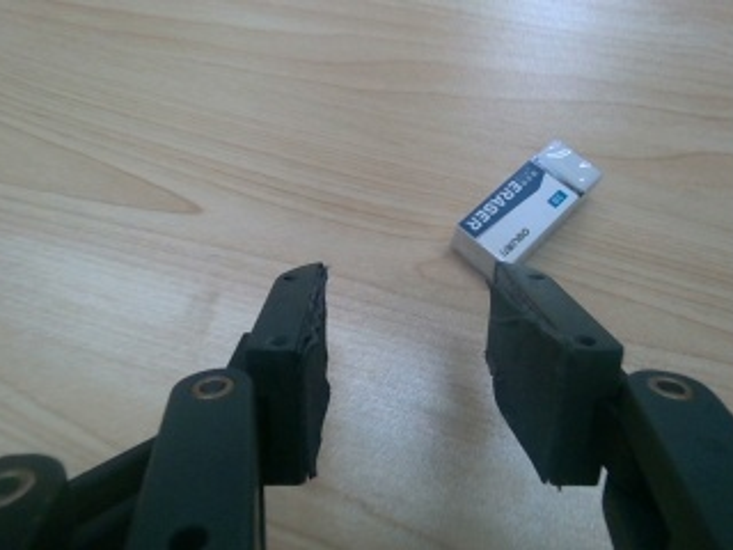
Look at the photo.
Question: What depth would a depth sensor at the camera report for the dark blue-and-white printed paper sleeve at (x=530, y=209) (mm)?
Answer: 130

Question: the spot at pixel (x=498, y=425) vs the spot at pixel (x=392, y=230), which is further away
Answer: spot at pixel (x=392, y=230)

Question: The spot at pixel (x=404, y=255) or the spot at pixel (x=553, y=445), farther from camera?
Answer: spot at pixel (x=404, y=255)

Question: please estimate depth for the spot at pixel (x=273, y=376)
Use mm.
Answer: 72

Question: Tell me how far into the scene the spot at pixel (x=537, y=173) sits, measured from the camera. Use mm.
Answer: 135

Question: The spot at pixel (x=404, y=255) is how far from the dark blue-and-white printed paper sleeve at (x=530, y=209) (mm)?
Answer: 35

Question: What's the distance to the spot at pixel (x=40, y=179) from the camera position (mm)?
Answer: 145

Question: How far does the spot at pixel (x=273, y=376) sit from the spot at pixel (x=392, y=230) (mm)?
Answer: 75

